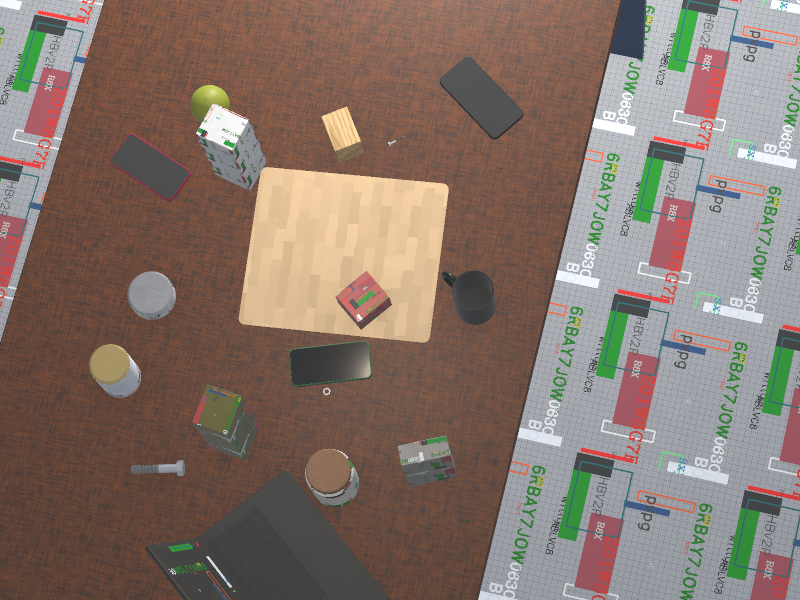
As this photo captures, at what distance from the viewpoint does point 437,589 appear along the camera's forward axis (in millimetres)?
4002

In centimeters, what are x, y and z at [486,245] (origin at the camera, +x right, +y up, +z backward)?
(15.8, 10.0, -416.9)

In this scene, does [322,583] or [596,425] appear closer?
[322,583]

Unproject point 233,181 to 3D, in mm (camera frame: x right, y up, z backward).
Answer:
(-310, 220, -4231)

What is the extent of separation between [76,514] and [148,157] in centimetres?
68.4

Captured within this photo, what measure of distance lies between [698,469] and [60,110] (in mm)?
1637

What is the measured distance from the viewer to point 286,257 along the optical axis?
4195 mm

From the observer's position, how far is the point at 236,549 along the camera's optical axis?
159.07 inches

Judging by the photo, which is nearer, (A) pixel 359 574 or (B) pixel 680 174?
(A) pixel 359 574

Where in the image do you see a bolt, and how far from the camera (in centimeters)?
(161, 468), 408.4 centimeters

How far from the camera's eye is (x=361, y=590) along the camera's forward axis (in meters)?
4.001

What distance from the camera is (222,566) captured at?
403.4 centimetres

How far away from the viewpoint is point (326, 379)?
162.06 inches

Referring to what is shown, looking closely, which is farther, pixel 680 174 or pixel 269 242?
pixel 680 174

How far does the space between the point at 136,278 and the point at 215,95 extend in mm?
371

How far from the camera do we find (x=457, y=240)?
4176 millimetres

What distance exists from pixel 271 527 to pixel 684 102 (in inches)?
60.67

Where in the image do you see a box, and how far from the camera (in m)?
(427, 461), 3.891 m

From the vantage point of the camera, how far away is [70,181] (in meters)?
4.273
